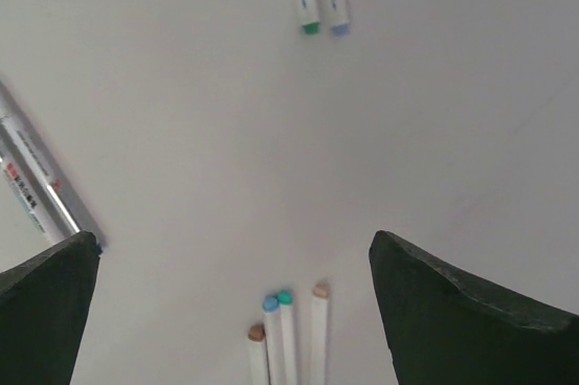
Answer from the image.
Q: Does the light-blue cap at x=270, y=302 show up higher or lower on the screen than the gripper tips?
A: Lower
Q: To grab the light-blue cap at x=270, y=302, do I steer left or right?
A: Right
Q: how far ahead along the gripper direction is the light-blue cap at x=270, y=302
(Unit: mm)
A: About 64 millimetres
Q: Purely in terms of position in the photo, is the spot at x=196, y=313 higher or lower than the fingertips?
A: Lower
